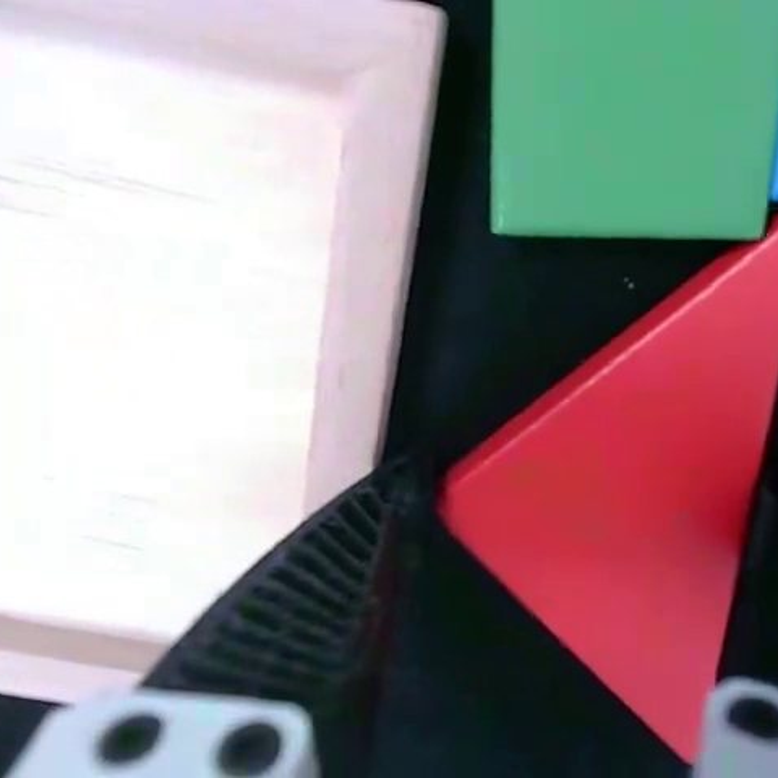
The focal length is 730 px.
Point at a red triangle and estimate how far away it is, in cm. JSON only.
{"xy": [639, 537], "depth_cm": 11.8}
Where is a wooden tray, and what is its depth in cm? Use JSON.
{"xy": [386, 245], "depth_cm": 10.8}
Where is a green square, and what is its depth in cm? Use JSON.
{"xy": [639, 112], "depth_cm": 9.7}
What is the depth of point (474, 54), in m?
0.102
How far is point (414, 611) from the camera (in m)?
0.134
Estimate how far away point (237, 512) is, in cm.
12.7
